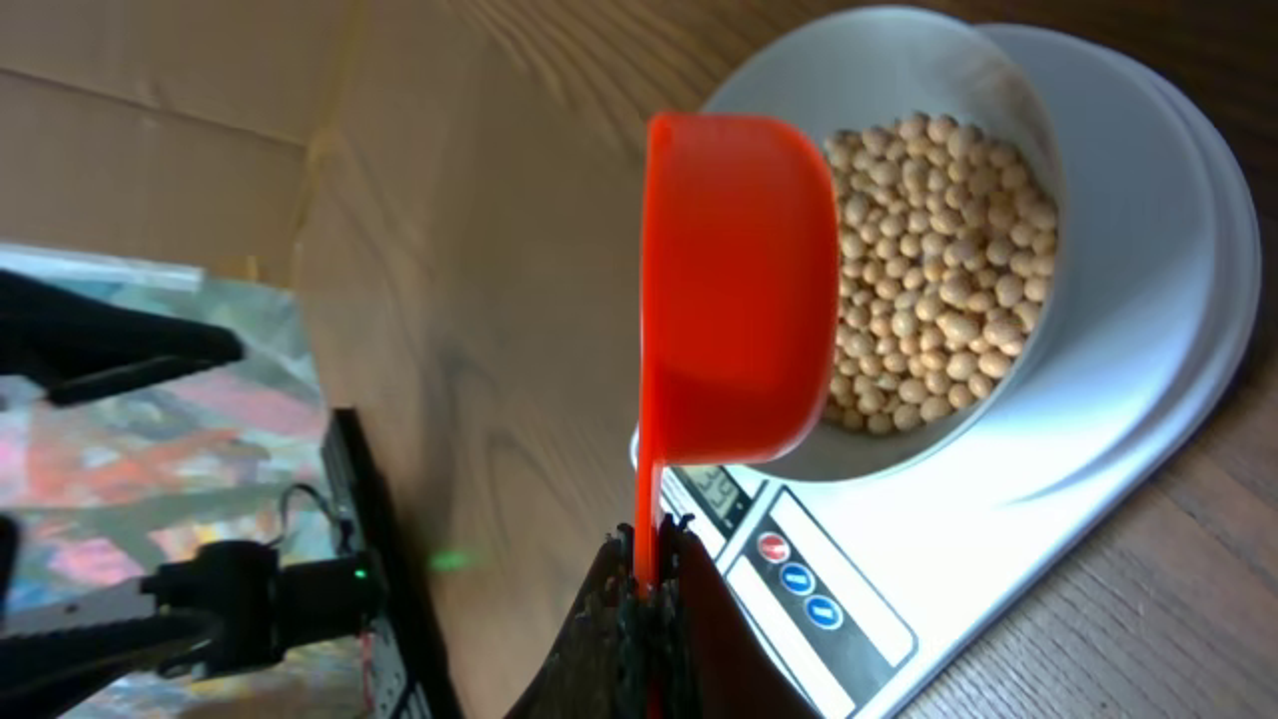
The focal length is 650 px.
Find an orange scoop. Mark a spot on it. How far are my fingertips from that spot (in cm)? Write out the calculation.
Where the fingertips would meet: pixel (631, 593), depth ≈ 9.5 cm
Orange scoop: pixel (739, 320), depth ≈ 9.0 cm
Ahead = object depth - fingertip depth = 9.0 - 9.5 = -0.5 cm
Right of the fingertips ≈ 1.5 cm
Down from the fingertips ≈ -4.0 cm
Total distance = sqrt(ahead^2 + right^2 + down^2) = sqrt((-0.5)^2 + 1.5^2 + (-4.0)^2) = 4.3 cm
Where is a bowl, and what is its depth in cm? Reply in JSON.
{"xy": [875, 62], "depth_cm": 16.8}
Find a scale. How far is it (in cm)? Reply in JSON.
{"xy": [875, 566], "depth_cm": 21.0}
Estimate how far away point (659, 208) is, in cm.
9.1
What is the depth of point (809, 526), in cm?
23.0
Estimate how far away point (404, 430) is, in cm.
56.1
